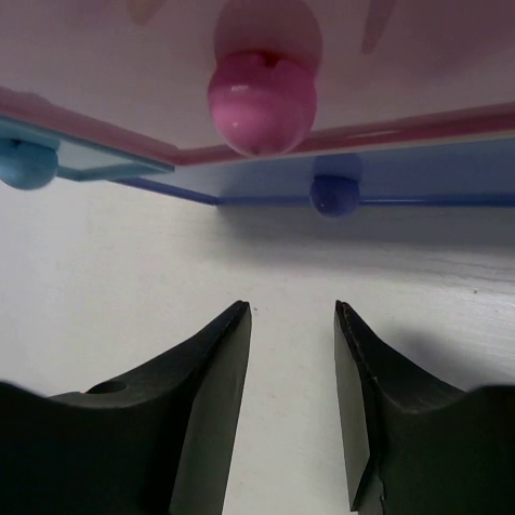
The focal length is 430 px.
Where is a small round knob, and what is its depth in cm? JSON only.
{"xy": [262, 94], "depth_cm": 6.7}
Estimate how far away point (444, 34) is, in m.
0.058
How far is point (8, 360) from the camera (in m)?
0.441
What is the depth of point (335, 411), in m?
0.195
